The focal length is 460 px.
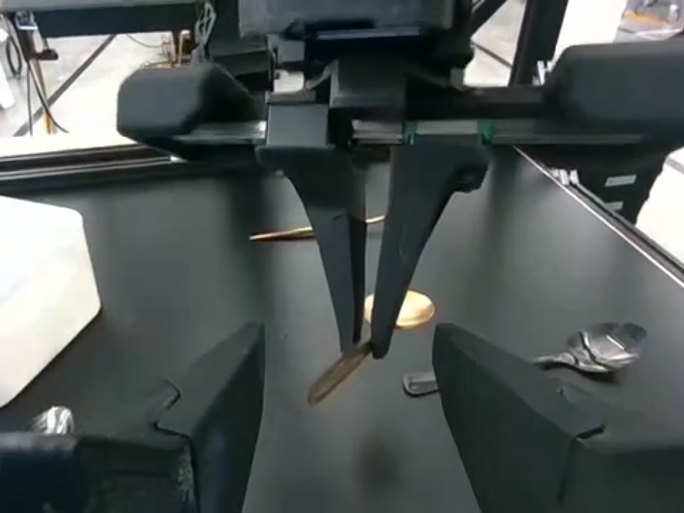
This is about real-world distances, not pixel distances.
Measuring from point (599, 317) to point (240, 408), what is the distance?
362 mm

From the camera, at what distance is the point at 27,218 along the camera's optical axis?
1.082ft

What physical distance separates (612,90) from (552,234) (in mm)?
357

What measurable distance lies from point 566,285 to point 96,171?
0.510 meters

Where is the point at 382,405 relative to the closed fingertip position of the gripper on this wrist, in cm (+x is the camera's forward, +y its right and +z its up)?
(18.8, 2.3, -7.6)

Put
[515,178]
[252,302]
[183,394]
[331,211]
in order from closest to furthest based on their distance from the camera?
[183,394]
[331,211]
[252,302]
[515,178]

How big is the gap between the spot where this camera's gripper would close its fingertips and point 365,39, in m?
0.089

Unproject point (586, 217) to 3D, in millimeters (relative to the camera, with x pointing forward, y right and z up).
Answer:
(484, 246, 40)

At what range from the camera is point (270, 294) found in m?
0.381

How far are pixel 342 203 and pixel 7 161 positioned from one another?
1.882 feet

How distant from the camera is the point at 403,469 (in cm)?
26.4

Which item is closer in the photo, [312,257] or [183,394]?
[183,394]

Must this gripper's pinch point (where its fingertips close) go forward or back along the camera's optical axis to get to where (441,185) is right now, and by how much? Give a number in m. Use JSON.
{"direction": "forward", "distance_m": 0.038}

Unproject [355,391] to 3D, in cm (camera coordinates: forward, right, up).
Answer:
(30.7, 0.8, -8.9)

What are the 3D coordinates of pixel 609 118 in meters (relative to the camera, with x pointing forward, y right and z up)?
(0.128, 0.071, 0.037)

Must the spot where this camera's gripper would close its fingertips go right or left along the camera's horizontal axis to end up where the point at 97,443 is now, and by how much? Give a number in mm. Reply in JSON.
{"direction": "left", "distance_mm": 21}

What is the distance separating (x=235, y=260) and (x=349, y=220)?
0.905ft

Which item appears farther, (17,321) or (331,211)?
(17,321)

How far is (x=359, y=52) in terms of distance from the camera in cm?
14.7

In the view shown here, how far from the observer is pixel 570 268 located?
1.368ft

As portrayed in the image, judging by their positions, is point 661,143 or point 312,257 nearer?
point 661,143

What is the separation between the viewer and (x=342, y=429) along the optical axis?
0.283m

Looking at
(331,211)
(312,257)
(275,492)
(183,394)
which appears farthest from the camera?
(312,257)

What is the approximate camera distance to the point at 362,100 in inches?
5.90

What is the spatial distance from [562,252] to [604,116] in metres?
0.334

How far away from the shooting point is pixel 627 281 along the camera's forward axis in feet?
1.325

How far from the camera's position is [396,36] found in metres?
0.135
